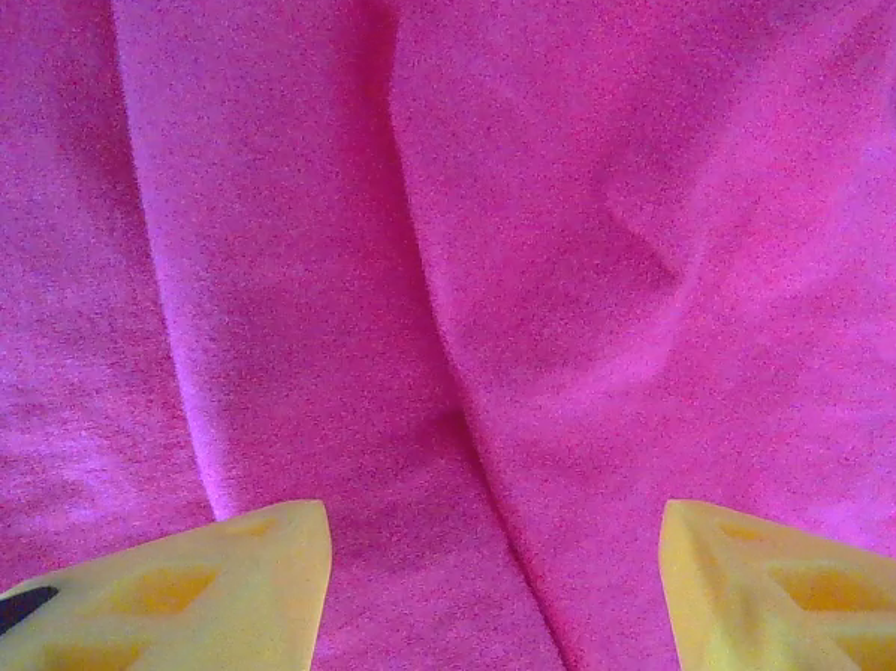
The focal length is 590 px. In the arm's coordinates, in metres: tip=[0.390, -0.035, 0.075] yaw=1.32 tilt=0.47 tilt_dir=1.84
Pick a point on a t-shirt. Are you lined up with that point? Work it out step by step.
T-shirt: pixel (495, 328)
Going straight down, the gripper lands at: (400, 409)
Error right in the picture ≈ 0.025 m
Error up in the picture ≈ 0.018 m
Picture right, in the arm's axes = (cos(yaw), sin(yaw)) = (cos(1.32), sin(1.32)) = (0.248, 0.969)
Picture up, in the arm's axes = (-sin(yaw), cos(yaw)) = (-0.969, 0.248)
Move = error right * picture right + error up * picture up = 0.025 * (0.248, 0.969) + 0.018 * (-0.969, 0.248) = (-0.011, 0.029) m
Target = tip + move = (0.390, -0.035) + (-0.011, 0.029) = (0.379, -0.006) m
Length of the move = sqrt((-0.011)^2 + 0.029^2) = 0.031 m
Lined up (within 0.02 m)? 0.031 >= 0.02, so no
